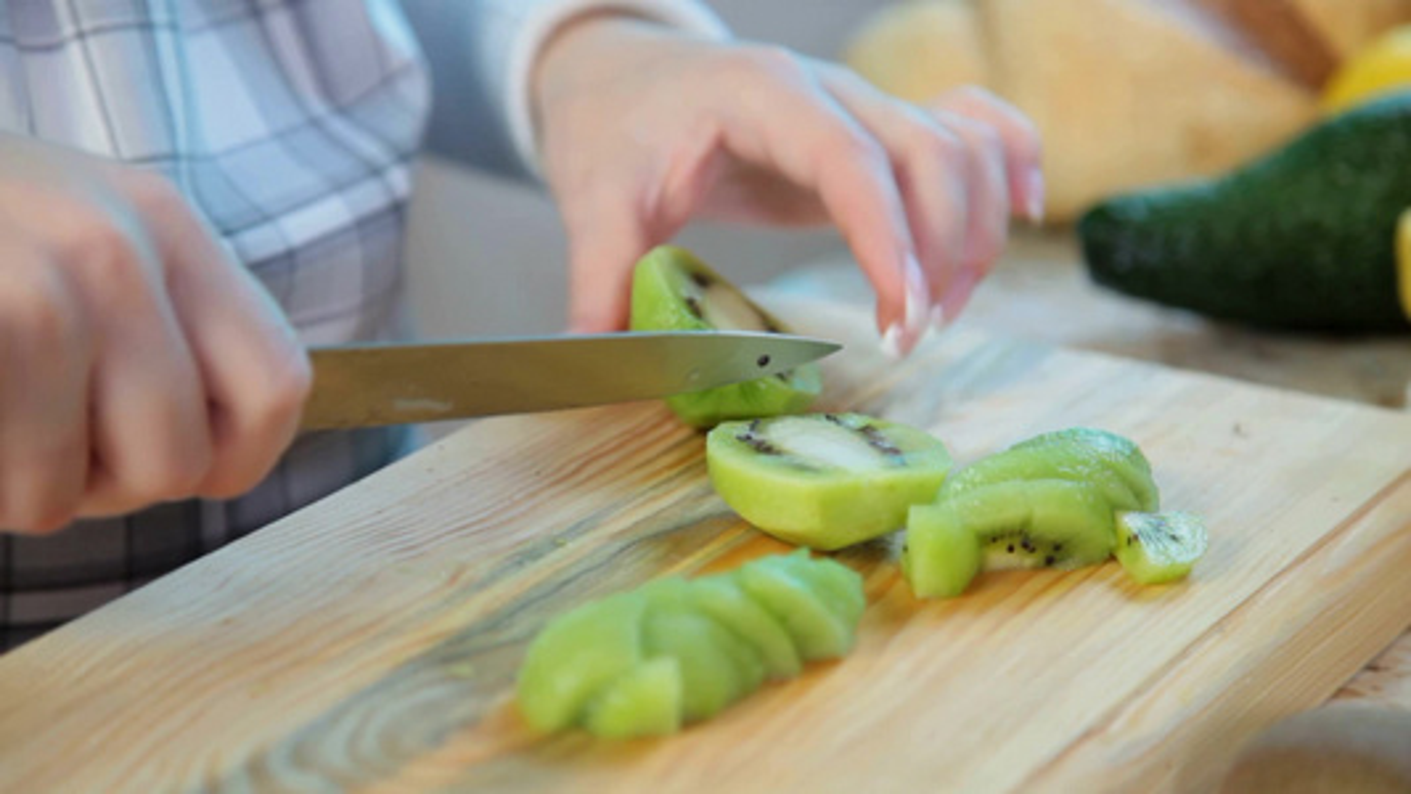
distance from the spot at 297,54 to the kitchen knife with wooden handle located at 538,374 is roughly 182 mm
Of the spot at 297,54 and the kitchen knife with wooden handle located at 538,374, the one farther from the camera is the spot at 297,54.
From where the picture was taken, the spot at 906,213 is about 781 mm away.
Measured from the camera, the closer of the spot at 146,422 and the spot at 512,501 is the spot at 146,422.
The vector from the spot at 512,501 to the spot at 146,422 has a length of 146 mm.
